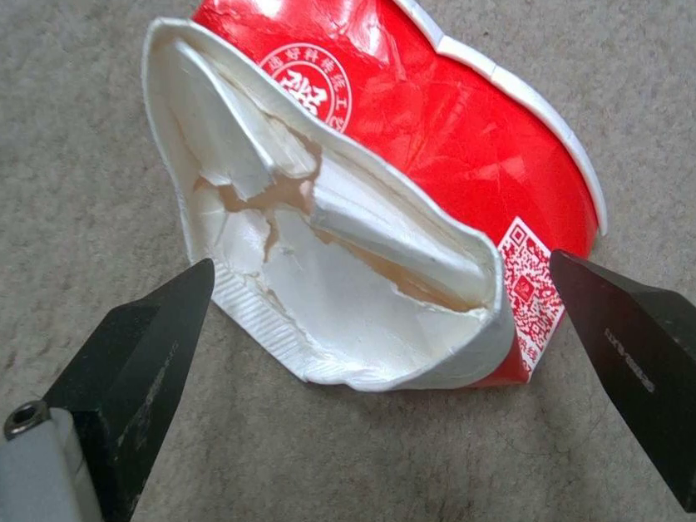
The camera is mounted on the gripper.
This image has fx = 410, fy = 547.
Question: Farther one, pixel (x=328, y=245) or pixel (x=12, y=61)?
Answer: pixel (x=12, y=61)

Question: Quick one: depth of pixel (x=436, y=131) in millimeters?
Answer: 144

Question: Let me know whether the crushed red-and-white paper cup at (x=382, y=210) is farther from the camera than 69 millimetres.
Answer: Yes

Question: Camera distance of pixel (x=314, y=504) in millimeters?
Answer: 136

